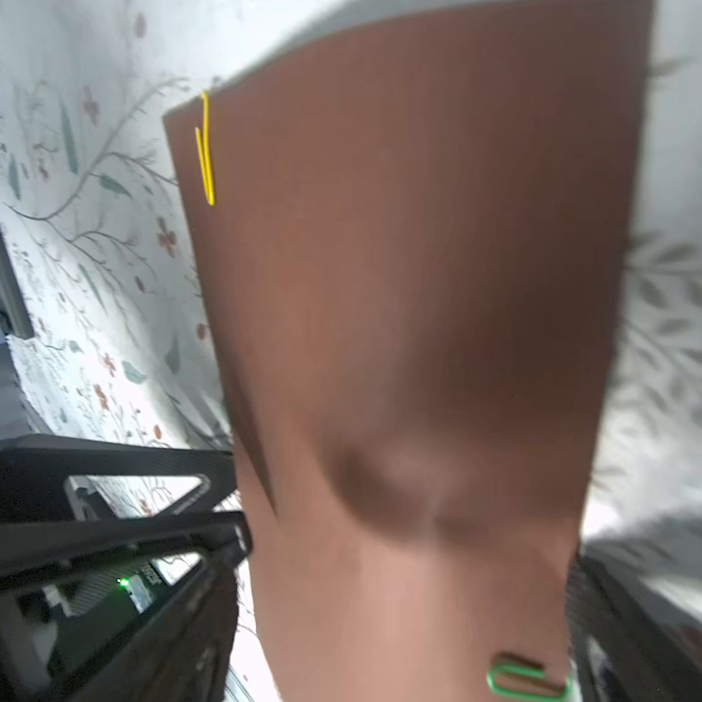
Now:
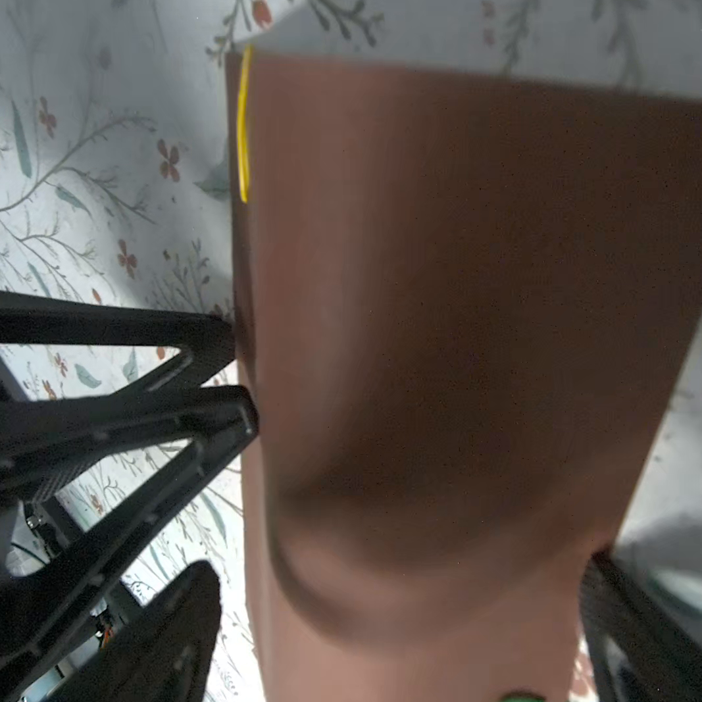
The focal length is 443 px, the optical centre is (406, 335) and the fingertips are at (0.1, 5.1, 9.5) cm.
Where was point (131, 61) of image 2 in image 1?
[165, 20]
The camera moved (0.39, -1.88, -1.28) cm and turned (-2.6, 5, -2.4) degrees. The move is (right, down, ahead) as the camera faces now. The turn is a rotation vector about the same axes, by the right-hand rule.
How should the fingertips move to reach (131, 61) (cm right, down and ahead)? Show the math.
Match in image 1: (165, 20)
Lens distortion: small
Without the rotation = (165, 20) rotated by (2.6, -5, 2.4) degrees = (118, -41)
Shift in y = -41 - 61 = -102 px
Pixels from centre = -41 - 335 = -376 px
Depth = (focal length * move down - pixels from centre * move ahead) / shift = (443 * (-1.88) - (-376) * (-1.28)) / (-102) = (-832.84 - 481.28) / (-102) = -1314.12 / (-102) = 12.9 cm
Right of the camera: about -8.0 cm
Down from the camera: about -7.5 cm
Offset = (right, down, depth) - fingertips = (-8.0, -7.5, 12.9) - (0.1, 5.1, 9.5) = (-8.1, -12.6, 3.4) cm
Would closing now pinch that exact spot? no
